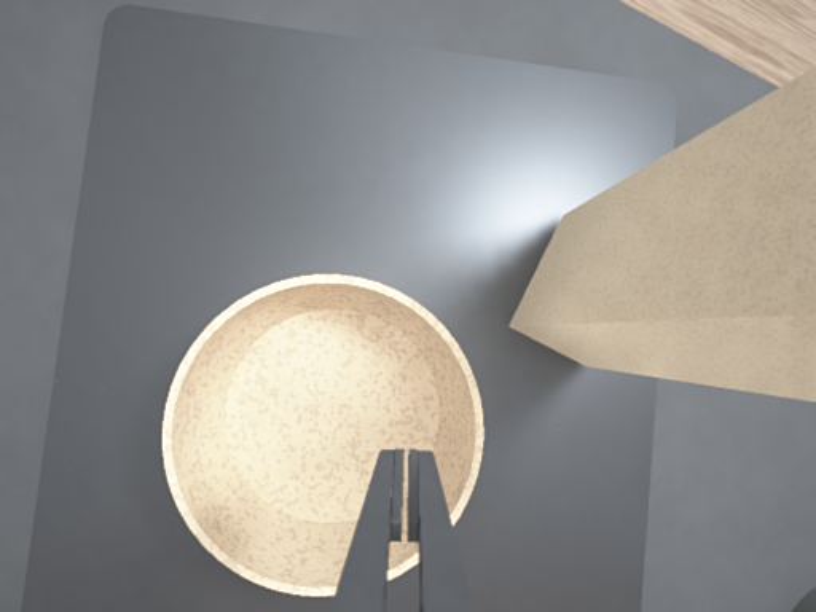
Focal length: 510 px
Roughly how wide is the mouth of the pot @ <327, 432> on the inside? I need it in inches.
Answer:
4.8
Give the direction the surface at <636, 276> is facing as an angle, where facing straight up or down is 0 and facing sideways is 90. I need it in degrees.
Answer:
90
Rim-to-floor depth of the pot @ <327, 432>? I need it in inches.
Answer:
1.8
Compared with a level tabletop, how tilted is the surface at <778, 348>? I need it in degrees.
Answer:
90
